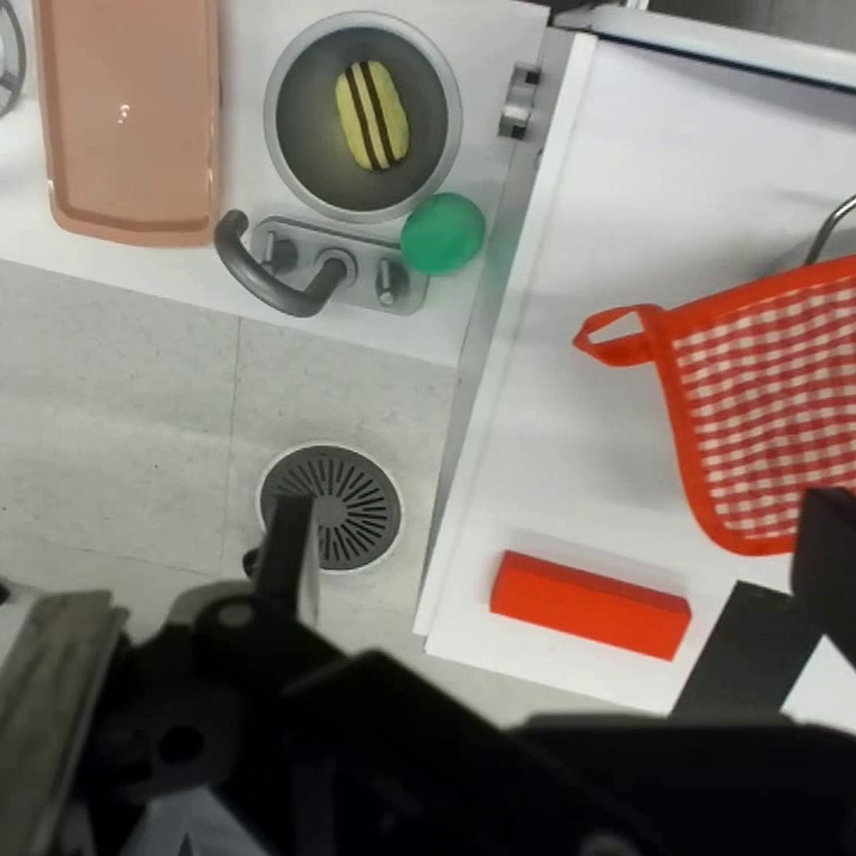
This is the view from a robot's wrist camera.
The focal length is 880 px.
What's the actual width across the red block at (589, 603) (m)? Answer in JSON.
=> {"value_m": 0.032}
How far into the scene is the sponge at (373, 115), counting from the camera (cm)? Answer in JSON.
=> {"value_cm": 71.6}
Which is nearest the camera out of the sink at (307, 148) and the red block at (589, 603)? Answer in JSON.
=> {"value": "red block"}
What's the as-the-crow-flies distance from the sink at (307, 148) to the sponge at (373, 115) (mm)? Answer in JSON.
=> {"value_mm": 64}
